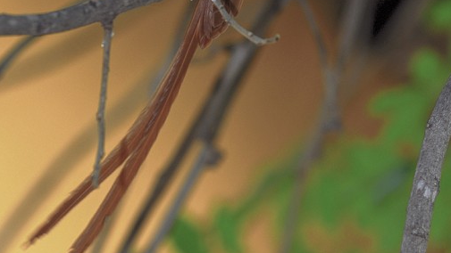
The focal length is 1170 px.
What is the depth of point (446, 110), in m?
0.515
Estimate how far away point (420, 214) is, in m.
0.500
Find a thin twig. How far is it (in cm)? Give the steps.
Location: (103, 102)
Edge pixels: (96, 187), (110, 21)
Span in pixels = √((110 − 96)² + (187 − 21)²) = 167 px
Actual span ≈ 7.3 cm
Distance from the camera = focal length × actual span / span in pixels = 1170 × 7.3 / 167 = 51.1 cm
